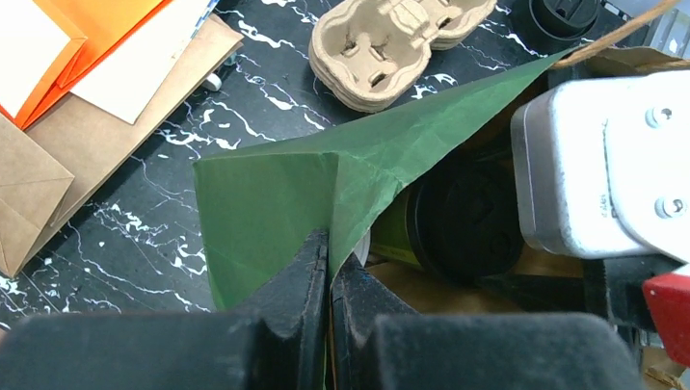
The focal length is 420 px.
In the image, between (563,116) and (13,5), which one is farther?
(13,5)

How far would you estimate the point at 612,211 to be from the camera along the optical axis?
9.3 cm

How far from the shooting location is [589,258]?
0.312 feet

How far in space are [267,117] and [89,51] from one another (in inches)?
6.86

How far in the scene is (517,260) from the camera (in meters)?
0.26

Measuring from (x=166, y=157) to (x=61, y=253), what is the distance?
5.21 inches

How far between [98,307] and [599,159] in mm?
425

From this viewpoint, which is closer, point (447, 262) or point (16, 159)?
point (447, 262)

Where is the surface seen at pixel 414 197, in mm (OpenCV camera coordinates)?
(43, 2, 257)

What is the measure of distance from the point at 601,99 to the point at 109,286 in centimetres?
42.2

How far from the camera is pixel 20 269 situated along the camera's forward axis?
13.92 inches

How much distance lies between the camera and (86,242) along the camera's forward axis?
391 millimetres

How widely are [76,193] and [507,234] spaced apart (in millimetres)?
354

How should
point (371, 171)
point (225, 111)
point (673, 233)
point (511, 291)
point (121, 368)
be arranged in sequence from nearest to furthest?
point (121, 368), point (673, 233), point (371, 171), point (511, 291), point (225, 111)

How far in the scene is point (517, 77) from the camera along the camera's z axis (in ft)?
0.45

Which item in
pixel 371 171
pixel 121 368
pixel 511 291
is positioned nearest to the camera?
pixel 121 368

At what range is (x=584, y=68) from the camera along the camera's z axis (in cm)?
14.8

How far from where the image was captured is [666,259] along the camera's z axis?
9.3 centimetres

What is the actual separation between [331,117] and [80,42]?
243 mm

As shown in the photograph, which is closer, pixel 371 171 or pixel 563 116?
pixel 563 116

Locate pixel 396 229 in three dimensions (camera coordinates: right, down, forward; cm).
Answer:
(3.3, 2.2, 27.2)

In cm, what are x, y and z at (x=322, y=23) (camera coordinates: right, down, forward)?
(-2.2, -16.5, 39.8)

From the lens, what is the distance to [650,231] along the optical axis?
89 mm
